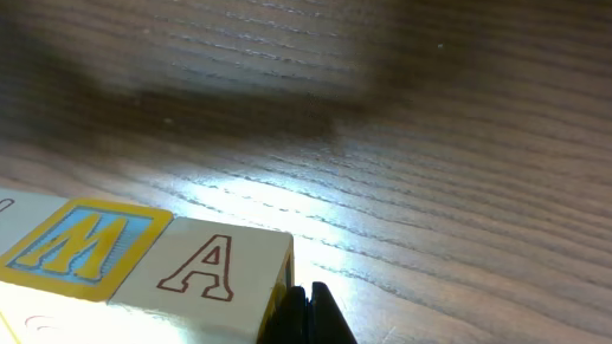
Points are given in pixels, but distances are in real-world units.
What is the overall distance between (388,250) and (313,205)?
0.034m

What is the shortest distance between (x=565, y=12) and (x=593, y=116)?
0.034 meters

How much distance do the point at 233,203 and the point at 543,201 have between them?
112mm

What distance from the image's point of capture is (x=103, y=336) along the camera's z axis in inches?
3.47

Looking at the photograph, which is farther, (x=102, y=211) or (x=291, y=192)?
(x=291, y=192)

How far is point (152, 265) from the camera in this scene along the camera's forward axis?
0.091 metres

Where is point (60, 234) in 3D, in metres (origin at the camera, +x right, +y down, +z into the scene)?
(-0.065, 0.017, 0.100)

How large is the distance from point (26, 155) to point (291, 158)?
112 millimetres

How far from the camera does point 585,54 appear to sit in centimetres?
11.9

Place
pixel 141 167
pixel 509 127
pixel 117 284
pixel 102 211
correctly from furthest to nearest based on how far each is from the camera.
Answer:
pixel 141 167
pixel 509 127
pixel 102 211
pixel 117 284

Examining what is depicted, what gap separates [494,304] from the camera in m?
0.149

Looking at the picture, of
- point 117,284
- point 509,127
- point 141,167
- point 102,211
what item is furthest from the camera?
point 141,167

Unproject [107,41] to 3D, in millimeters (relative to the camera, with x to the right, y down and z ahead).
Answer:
(-72, -47, 137)

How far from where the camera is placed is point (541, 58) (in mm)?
121

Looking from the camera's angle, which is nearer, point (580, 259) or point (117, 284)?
point (117, 284)

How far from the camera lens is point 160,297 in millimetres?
83

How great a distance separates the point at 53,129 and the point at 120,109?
0.104 feet

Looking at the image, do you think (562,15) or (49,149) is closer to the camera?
(562,15)

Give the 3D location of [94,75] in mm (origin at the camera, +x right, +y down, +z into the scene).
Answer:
(-79, -36, 142)

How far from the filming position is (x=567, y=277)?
0.464 feet

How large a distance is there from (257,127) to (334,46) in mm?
39

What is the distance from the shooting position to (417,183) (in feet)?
0.453

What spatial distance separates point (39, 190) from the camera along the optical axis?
0.527 ft
